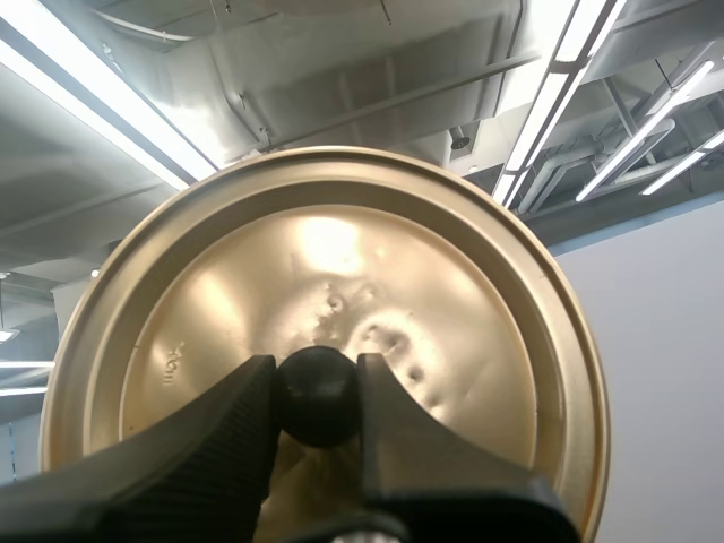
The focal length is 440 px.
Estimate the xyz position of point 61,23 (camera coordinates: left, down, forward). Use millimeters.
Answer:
(940, -754, 1330)

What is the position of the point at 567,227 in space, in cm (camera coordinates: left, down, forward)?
(-221.6, -47.3, 492.1)

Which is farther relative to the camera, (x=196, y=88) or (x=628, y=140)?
(x=628, y=140)

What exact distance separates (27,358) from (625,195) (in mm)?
6260

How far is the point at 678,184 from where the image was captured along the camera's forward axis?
4756 mm

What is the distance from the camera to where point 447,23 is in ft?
6.853

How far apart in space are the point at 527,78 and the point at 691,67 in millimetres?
1592

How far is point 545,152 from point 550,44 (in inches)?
79.80

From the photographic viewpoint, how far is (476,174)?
4.191 m

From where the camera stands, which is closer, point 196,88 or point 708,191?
point 196,88

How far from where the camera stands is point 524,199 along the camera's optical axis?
4.859 meters

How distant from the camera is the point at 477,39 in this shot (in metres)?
2.225

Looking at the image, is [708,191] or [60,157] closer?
[60,157]

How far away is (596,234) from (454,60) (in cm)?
332.6

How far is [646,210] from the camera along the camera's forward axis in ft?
15.678

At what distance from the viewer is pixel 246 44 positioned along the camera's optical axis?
2.011 meters

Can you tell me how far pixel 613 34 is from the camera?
2490mm

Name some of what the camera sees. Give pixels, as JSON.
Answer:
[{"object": "lid", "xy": [373, 260]}, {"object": "little black knob", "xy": [318, 398]}]
